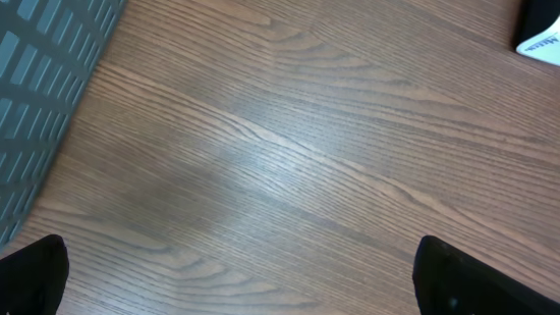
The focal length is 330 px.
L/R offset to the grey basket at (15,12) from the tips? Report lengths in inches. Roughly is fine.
Left 5 inches.
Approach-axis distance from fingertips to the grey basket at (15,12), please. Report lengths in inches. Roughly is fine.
5 inches.
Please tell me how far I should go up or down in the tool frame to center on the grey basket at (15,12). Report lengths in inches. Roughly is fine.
Up 2 inches.
